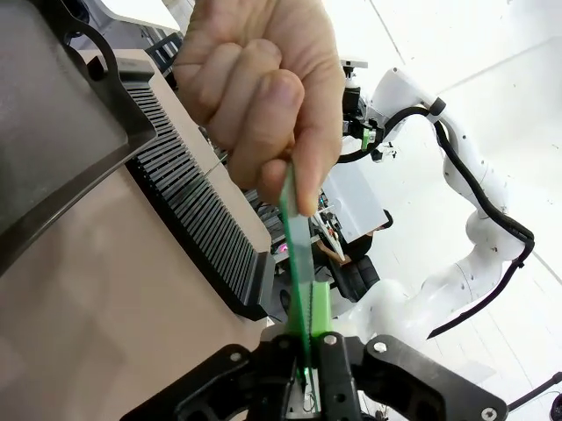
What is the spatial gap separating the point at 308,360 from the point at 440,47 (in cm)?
493.8

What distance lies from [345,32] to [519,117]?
2928 mm

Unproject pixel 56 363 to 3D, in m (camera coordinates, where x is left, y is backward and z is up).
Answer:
(0.206, -0.229, -0.138)

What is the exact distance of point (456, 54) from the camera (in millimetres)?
3659

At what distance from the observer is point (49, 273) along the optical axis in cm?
28.4

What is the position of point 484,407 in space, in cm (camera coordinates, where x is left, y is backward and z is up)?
(-6.0, -6.5, -5.4)

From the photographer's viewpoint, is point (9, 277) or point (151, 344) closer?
point (9, 277)

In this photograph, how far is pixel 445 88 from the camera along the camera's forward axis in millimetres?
3990

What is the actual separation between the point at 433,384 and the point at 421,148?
4.533m

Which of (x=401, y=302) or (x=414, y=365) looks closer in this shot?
(x=414, y=365)

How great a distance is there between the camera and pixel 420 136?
3.952 metres

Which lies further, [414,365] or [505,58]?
[505,58]

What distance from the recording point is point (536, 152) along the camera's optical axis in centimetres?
336.3

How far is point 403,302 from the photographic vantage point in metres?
0.781

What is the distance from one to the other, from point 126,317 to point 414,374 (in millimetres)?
395

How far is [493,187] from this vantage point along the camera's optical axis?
2.187ft

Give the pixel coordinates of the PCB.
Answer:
(296, 254)

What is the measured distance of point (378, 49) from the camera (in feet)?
12.727
